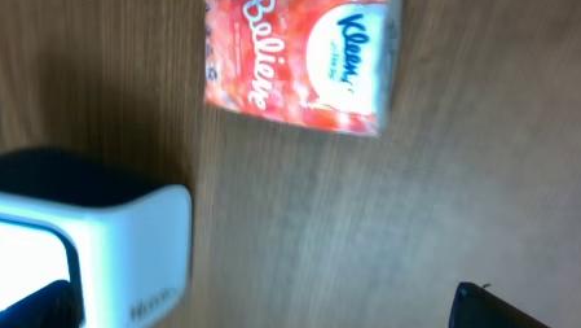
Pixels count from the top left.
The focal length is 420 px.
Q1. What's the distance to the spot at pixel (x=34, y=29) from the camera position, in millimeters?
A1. 247mm.

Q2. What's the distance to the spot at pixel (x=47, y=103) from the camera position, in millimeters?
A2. 266mm.

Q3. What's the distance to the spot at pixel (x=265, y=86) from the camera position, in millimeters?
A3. 158mm.

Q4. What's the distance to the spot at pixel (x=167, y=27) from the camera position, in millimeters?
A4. 209mm.

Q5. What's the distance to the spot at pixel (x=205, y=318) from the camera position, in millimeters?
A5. 281mm.

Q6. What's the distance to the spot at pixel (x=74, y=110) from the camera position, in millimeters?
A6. 259mm.

